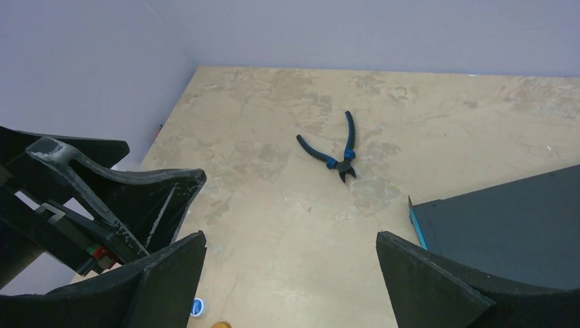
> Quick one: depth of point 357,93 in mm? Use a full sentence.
The photo places point 357,93 at a depth of 624 millimetres.
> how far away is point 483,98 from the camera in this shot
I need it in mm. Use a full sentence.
Along the camera's viewing axis, point 483,98 is 525 millimetres out.
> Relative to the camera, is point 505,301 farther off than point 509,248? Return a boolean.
False
